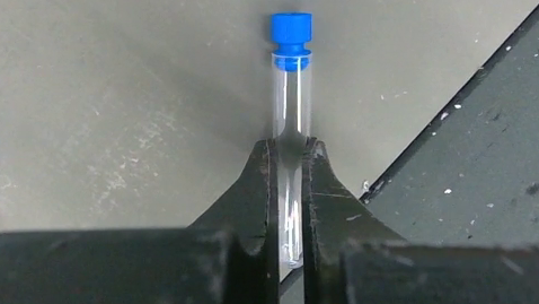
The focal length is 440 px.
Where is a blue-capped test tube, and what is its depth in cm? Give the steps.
Pixel: (291, 29)
Endpoints: (292, 12), (292, 267)
Span in the image = 267 - 12 = 255 px
Actual span ≈ 7.3 cm
Distance = focal length · actual span / span in the image = 440 · 7.3 / 255 = 12.6 cm
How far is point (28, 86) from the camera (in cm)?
14.6
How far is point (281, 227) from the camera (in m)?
0.08
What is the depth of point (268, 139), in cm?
14.6
